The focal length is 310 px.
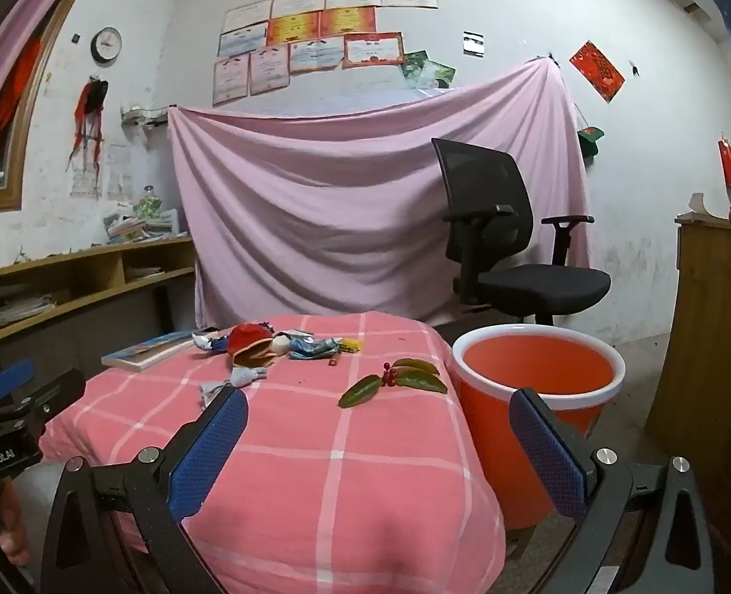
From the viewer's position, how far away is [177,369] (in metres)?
0.36

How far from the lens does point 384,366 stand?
0.33m

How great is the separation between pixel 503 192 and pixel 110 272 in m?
1.43

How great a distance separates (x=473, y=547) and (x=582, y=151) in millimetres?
1607

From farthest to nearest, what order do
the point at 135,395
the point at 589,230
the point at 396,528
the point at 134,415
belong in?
the point at 589,230
the point at 135,395
the point at 134,415
the point at 396,528

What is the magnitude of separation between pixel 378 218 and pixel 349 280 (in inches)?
10.68

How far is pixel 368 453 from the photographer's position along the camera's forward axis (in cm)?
21.7

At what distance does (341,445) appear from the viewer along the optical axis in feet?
0.74

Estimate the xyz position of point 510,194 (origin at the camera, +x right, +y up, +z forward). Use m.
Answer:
(0.560, 0.401, 1.073)

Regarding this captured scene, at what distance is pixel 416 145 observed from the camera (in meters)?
1.15

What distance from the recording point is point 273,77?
3.751ft

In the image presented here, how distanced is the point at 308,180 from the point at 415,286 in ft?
2.05

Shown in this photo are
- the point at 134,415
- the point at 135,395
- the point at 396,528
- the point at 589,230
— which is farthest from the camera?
the point at 589,230

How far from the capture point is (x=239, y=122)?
3.709 ft

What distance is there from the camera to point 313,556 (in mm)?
125

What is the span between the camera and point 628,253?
1.21 m

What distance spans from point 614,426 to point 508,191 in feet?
3.25

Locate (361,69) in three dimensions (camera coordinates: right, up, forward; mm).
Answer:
(-26, 1022, 1126)

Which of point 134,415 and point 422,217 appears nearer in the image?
point 134,415

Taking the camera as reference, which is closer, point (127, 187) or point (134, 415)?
point (134, 415)

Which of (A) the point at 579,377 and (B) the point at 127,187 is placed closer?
(A) the point at 579,377

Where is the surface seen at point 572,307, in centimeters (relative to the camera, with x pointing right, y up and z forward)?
(53.5, -2.8, 67.7)

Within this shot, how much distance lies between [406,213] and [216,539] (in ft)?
3.92
